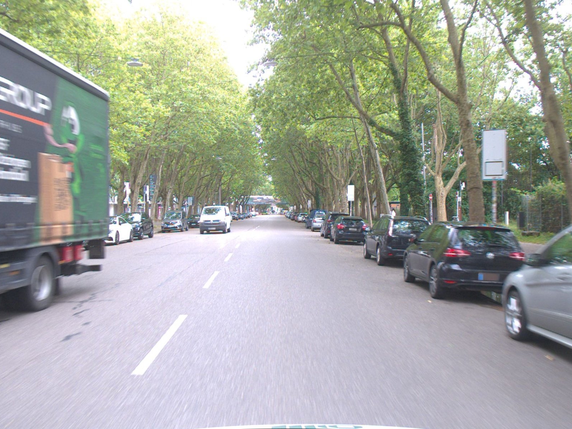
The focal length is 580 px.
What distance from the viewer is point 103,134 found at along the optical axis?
11489mm

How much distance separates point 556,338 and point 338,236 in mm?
22988

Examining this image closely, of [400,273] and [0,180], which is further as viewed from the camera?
[400,273]

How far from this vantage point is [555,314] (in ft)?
21.7

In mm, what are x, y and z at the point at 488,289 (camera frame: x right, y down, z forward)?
(3744, 1317, 10686)

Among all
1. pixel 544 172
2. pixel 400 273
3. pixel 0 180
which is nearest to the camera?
pixel 0 180

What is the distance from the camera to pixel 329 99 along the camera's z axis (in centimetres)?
3545

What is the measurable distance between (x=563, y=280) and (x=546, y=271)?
51cm

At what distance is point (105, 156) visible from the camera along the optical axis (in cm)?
1159

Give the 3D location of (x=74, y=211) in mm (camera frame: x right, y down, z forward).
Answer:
(-3679, -45, 10072)

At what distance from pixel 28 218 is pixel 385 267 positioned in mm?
10963

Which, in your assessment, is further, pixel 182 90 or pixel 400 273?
pixel 182 90

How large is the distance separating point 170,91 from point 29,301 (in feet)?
136

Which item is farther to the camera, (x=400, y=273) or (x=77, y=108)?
(x=400, y=273)

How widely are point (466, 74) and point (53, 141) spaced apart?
14.3 metres

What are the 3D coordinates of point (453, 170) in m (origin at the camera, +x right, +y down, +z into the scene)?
(14.98, -3.77, 51.75)

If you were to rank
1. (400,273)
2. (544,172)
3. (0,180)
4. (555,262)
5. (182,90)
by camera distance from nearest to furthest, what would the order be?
(555,262)
(0,180)
(400,273)
(182,90)
(544,172)

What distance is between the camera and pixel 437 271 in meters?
11.1

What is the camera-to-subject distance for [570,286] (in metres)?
6.28

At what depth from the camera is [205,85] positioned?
43171 millimetres

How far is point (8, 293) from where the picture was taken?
9.19 m

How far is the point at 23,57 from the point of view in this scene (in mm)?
8311

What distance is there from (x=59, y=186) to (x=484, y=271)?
754cm
